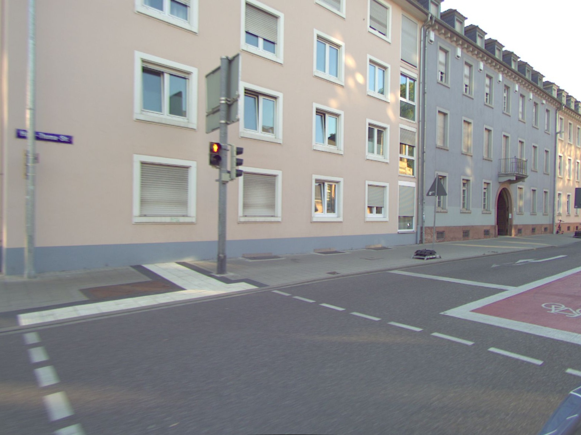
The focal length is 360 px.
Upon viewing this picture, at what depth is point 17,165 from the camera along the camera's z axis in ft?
25.8

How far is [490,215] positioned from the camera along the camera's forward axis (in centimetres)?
2355

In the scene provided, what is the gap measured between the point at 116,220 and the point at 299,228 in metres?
6.21

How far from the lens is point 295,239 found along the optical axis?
13.0 meters

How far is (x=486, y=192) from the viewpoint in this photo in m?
24.1

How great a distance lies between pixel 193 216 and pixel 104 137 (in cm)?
302

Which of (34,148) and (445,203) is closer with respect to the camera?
(34,148)

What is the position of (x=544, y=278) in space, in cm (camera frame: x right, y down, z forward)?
(620, 143, 879)

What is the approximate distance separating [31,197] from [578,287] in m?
11.6

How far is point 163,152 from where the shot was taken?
9877mm

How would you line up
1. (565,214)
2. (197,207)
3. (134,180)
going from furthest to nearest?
(565,214) > (197,207) > (134,180)

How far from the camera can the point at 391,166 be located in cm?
1677

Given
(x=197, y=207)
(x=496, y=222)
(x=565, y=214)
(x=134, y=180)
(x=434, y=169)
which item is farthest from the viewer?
(x=565, y=214)

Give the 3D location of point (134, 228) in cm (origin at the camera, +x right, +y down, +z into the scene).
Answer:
(-407, 28, 941)

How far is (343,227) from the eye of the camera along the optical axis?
14686 millimetres

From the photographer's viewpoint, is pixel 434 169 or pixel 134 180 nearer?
pixel 134 180

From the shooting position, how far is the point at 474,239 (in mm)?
20835

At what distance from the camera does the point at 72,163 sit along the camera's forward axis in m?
8.50

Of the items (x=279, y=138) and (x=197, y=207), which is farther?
(x=279, y=138)

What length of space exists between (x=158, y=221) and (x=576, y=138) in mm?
41321

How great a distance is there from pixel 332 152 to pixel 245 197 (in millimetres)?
4345

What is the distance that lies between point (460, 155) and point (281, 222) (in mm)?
13710

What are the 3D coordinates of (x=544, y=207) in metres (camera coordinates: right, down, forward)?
(21.13, -0.77, 29.92)
